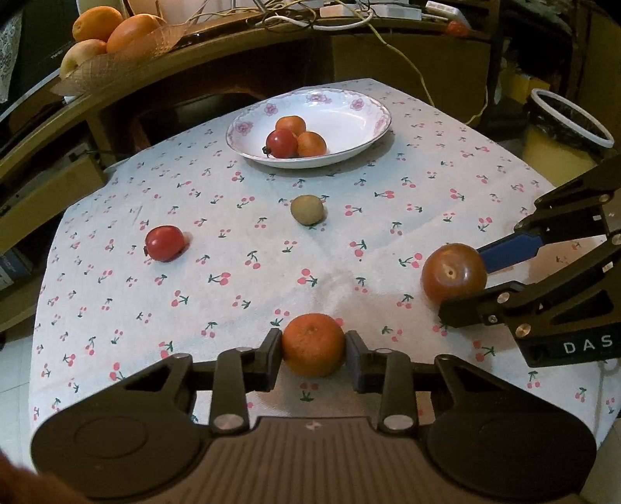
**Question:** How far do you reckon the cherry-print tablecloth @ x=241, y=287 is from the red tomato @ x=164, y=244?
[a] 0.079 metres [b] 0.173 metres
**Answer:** a

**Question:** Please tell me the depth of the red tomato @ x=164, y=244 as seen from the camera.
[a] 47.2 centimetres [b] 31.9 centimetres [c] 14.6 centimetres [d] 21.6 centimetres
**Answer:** d

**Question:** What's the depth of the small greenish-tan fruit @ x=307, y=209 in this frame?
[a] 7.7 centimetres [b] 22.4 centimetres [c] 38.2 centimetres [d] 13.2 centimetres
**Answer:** b

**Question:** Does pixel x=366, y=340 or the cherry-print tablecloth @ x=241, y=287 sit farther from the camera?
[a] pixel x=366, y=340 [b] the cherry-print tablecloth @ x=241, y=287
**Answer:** b

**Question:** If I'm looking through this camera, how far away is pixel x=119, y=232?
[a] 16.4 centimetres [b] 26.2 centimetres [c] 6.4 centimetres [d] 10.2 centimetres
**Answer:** b

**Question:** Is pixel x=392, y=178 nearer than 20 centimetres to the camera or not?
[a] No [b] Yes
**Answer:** a

